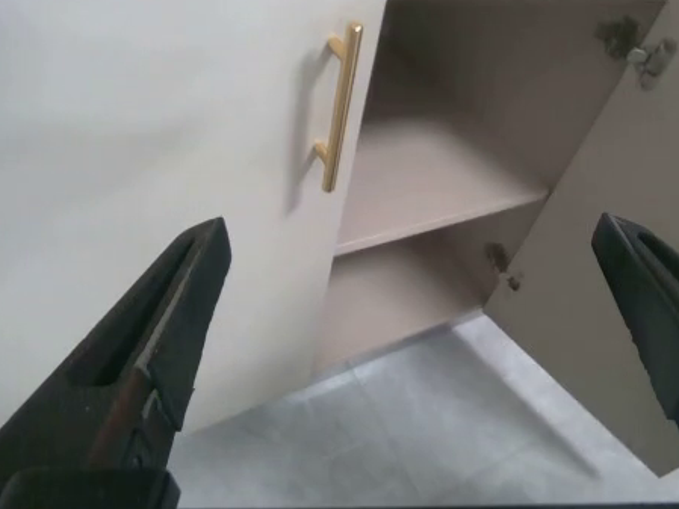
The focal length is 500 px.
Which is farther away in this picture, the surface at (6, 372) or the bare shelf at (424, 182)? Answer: The bare shelf at (424, 182).
